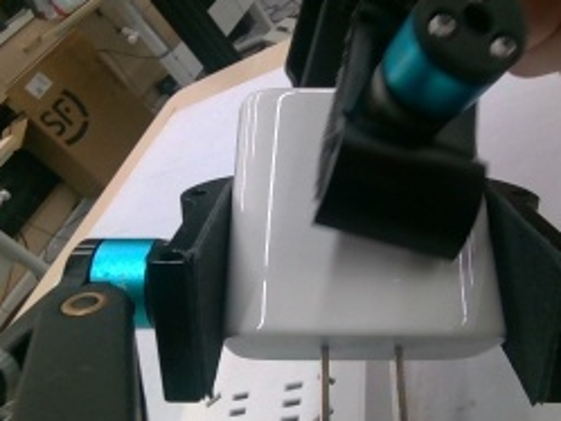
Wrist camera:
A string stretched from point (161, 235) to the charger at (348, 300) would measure 0.349m.
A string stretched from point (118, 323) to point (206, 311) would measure 0.018m.
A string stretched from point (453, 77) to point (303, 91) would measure 0.043m.
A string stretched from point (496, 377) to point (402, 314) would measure 0.109m.
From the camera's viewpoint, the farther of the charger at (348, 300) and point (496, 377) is point (496, 377).
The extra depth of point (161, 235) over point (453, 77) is 0.337m.
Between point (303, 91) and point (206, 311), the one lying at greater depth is point (303, 91).
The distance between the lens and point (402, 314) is 0.089m.
